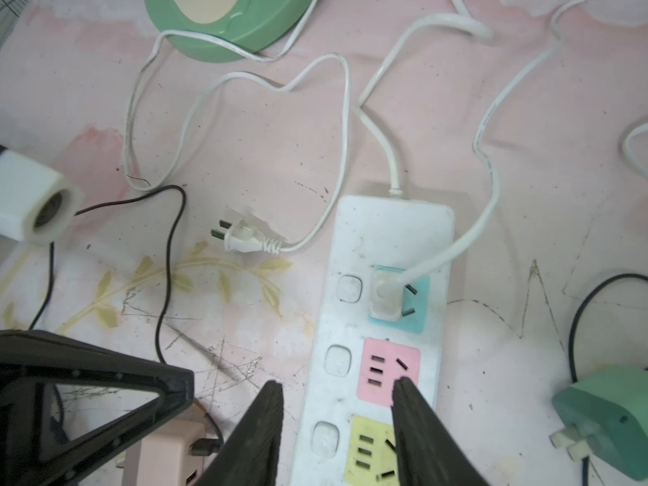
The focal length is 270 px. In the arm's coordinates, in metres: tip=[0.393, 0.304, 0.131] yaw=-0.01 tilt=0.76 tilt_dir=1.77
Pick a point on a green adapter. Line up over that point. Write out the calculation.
Green adapter: at (636, 417)
Going straight down, the gripper lands at: (360, 363)
Error right in the picture ~ 0.127 m
Error up in the picture ~ -0.015 m
Picture right, in the arm's axes = (cos(yaw), sin(yaw)) = (cos(-0.01), sin(-0.01)) = (1.000, -0.010)
Picture up, in the arm's axes = (-sin(yaw), cos(yaw)) = (0.010, 1.000)
Move = error right * picture right + error up * picture up = 0.127 * (1.000, -0.010) + (-0.015) * (0.010, 1.000) = (0.127, -0.016) m
Target = tip + move = (0.393, 0.304) + (0.127, -0.016) = (0.520, 0.288) m
Distance to move = sqrt(0.127**2 + (-0.016)**2) = 0.128 m
Lined up already (within 0.02 m)? 0.128 >= 0.02, so no
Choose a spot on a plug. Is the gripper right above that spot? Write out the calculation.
Plug: at (245, 238)
Going straight down, the gripper lands at: (360, 363)
Error right in the picture ~ -0.093 m
Error up in the picture ~ 0.084 m
Picture right, in the arm's axes = (cos(yaw), sin(yaw)) = (cos(-0.01), sin(-0.01)) = (1.000, -0.010)
Picture up, in the arm's axes = (-sin(yaw), cos(yaw)) = (0.010, 1.000)
Move = error right * picture right + error up * picture up = -0.093 * (1.000, -0.010) + 0.084 * (0.010, 1.000) = (-0.092, 0.085) m
Target = tip + move = (0.393, 0.304) + (-0.092, 0.085) = (0.301, 0.389) m
Distance to move = sqrt((-0.092)**2 + 0.085**2) = 0.125 m
Lined up (within 0.02 m)? 0.125 >= 0.02, so no
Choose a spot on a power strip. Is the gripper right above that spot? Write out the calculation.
Power strip: at (388, 233)
Going straight down, the gripper lands at: (360, 363)
Error right in the picture ~ 0.021 m
Error up in the picture ~ 0.077 m
Picture right, in the arm's axes = (cos(yaw), sin(yaw)) = (cos(-0.01), sin(-0.01)) = (1.000, -0.010)
Picture up, in the arm's axes = (-sin(yaw), cos(yaw)) = (0.010, 1.000)
Move = error right * picture right + error up * picture up = 0.021 * (1.000, -0.010) + 0.077 * (0.010, 1.000) = (0.022, 0.077) m
Target = tip + move = (0.393, 0.304) + (0.022, 0.077) = (0.415, 0.381) m
Distance to move = sqrt(0.022**2 + 0.077**2) = 0.080 m
Lined up (within 0.02 m)? 0.080 >= 0.02, so no
